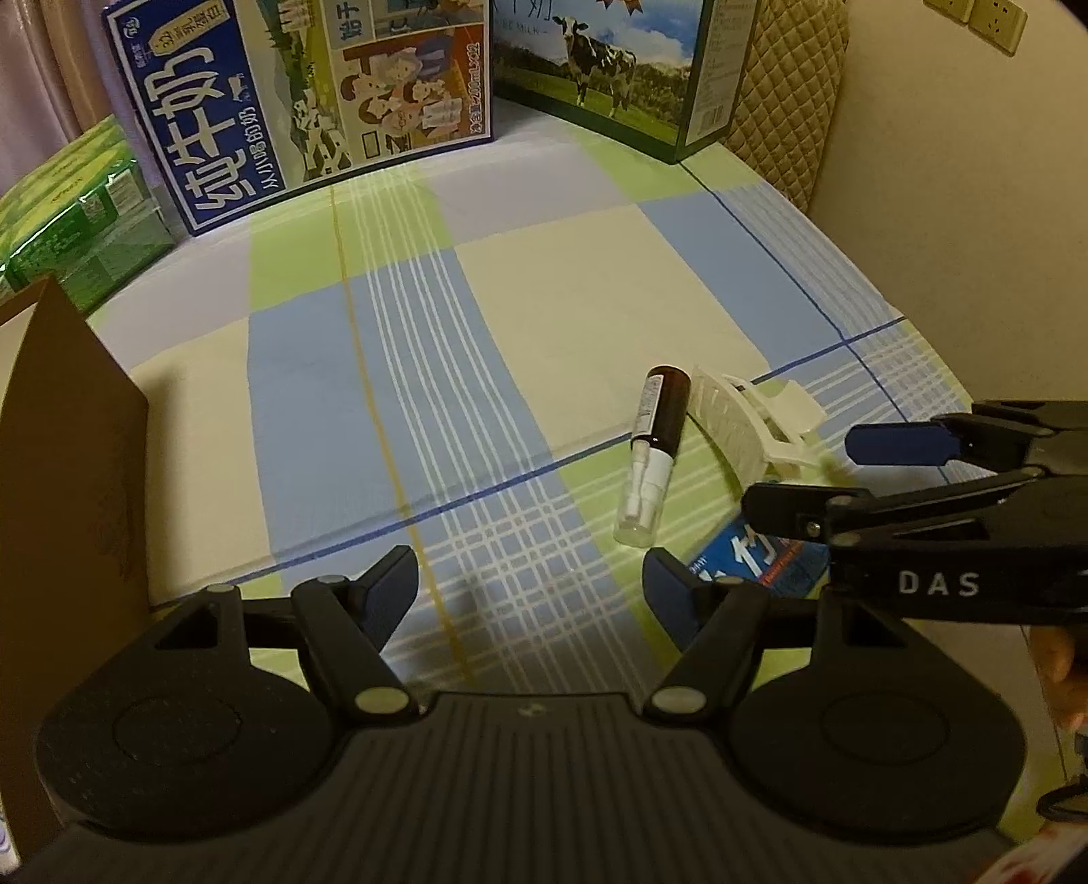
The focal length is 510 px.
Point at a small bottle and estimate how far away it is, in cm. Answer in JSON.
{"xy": [663, 403], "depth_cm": 23.8}
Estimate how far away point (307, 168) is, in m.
0.343
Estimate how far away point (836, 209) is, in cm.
75.5
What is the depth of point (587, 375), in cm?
27.3
